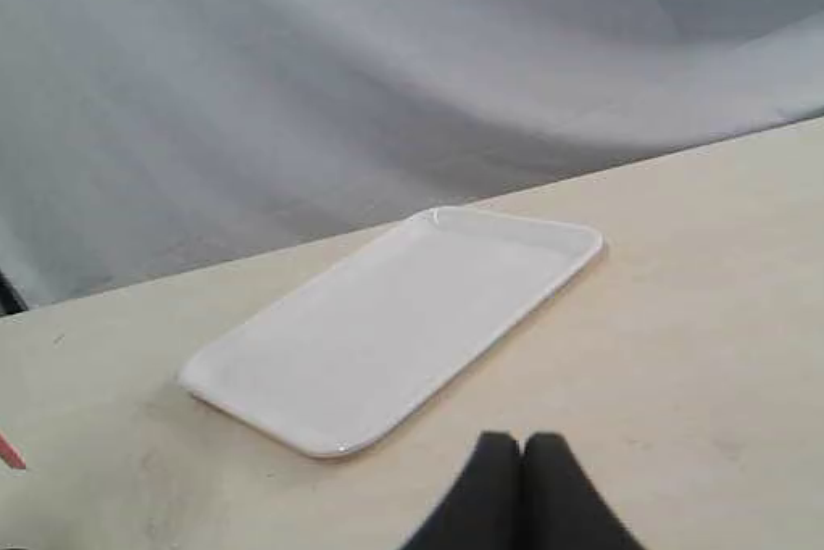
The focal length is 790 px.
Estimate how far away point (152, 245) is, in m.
1.168
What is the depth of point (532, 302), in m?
0.508
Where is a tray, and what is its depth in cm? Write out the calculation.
Location: (392, 326)
Opposite edges: (245, 423), (556, 221)
Apparent span = √((556 − 245)² + (423 − 221)²) = 371 px
Real span ≈ 26.0 cm
Distance = focal length × real span ÷ apparent span = 790 × 26.0 ÷ 371 = 55.4 cm
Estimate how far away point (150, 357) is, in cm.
57.6
